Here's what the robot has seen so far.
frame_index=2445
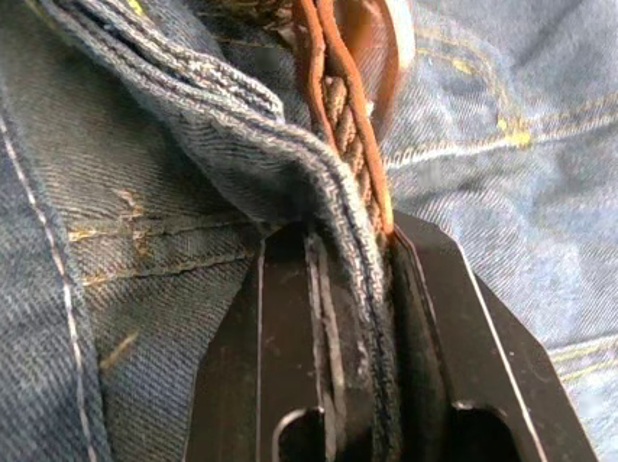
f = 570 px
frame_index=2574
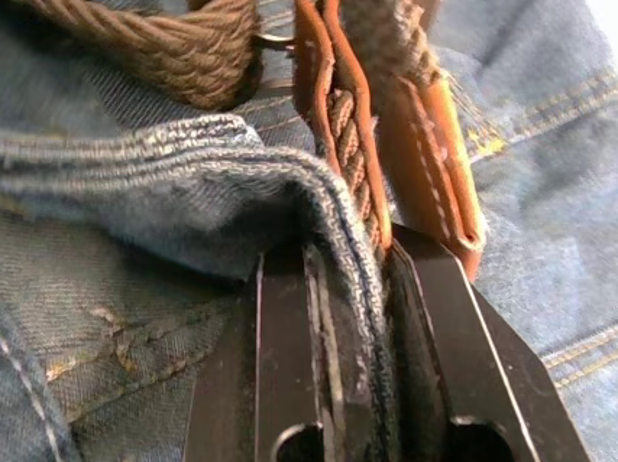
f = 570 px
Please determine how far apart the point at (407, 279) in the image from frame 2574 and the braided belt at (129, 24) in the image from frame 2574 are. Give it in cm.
Roughly 6 centimeters in a straight line.
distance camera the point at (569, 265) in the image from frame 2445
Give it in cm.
Around 19 centimeters.
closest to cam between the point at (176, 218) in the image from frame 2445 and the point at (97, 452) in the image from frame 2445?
the point at (97, 452) in the image from frame 2445
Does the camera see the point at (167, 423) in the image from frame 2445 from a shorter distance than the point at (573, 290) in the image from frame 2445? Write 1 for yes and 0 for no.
1
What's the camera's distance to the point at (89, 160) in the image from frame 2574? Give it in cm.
Maybe 8 centimeters.
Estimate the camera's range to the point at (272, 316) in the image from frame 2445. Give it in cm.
Roughly 7 centimeters.
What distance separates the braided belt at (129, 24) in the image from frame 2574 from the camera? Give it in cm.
Close to 9 centimeters.
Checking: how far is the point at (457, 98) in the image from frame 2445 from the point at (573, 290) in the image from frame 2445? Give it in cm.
It's about 7 centimeters.
